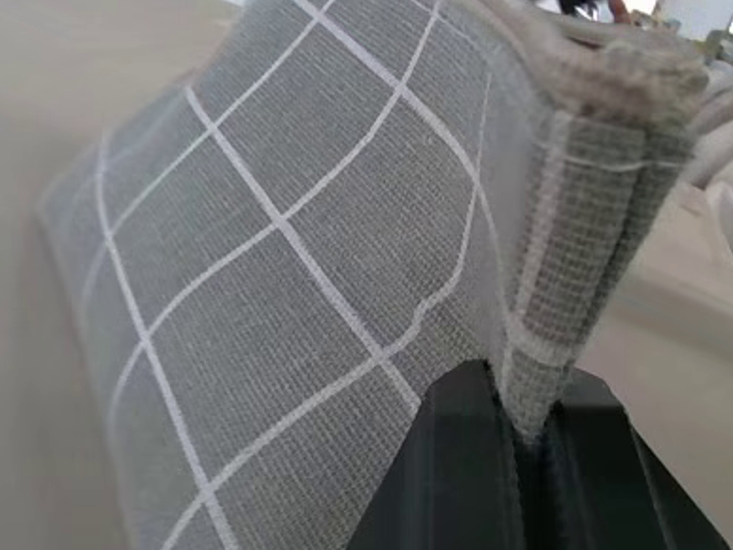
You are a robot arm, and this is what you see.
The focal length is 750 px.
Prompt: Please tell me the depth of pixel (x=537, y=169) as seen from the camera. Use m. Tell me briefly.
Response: Along the camera's viewing axis, pixel (x=537, y=169) is 0.067 meters out.

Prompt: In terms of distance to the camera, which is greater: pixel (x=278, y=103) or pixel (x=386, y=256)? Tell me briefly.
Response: Comparing pixel (x=278, y=103) with pixel (x=386, y=256), the object at greater depth is pixel (x=278, y=103).

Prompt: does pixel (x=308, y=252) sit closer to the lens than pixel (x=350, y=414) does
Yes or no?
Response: No.

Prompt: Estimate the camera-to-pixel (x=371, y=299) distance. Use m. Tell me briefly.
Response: Pixel (x=371, y=299) sits 0.133 meters from the camera.

